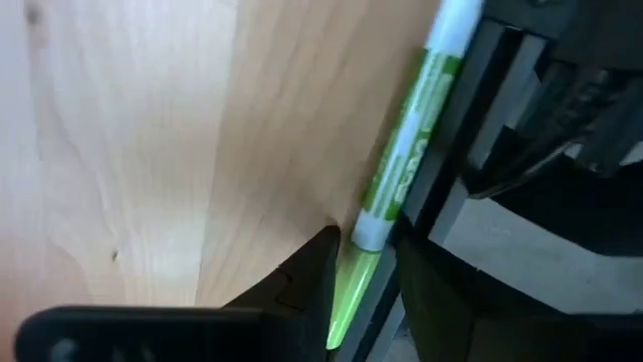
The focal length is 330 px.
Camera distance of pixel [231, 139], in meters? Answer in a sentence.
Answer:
It's about 0.095 metres away.
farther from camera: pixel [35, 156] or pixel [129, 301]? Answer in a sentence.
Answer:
The farther one is pixel [129, 301].
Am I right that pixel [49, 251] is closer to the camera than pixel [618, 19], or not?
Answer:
No.
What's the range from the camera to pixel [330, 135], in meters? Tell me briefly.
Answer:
Roughly 0.095 metres from the viewpoint.
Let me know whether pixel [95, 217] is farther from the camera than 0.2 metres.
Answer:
No.
